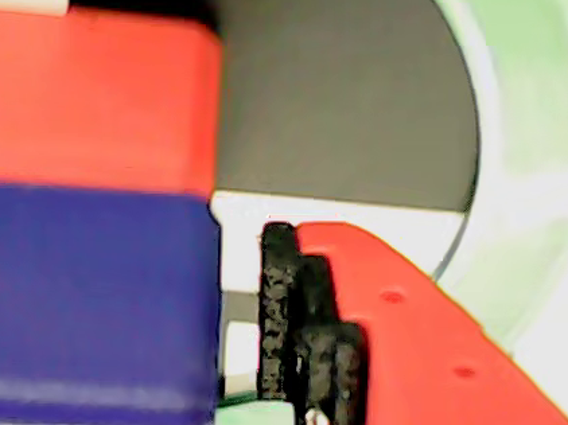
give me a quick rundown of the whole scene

A red block and a dark blue block sit against each other on the left, with the red one higher in the frame. An orange-red gripper finger with black textured pads comes in from the bottom right. Behind them is a flat grey and white surface with a curved edge and pale green beyond it.

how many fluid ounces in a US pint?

16 US fluid ounces

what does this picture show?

A close-up wrist-camera view of a red block and a dark blue block beside an orange-red gripper finger, over a grey, white and pale green background.

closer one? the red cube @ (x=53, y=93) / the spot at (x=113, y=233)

the spot at (x=113, y=233)

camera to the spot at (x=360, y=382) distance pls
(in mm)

104 millimetres

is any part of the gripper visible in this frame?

Yes, part of the gripper is in view.

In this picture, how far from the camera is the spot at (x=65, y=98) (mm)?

148 millimetres

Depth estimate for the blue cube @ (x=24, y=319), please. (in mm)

115 millimetres

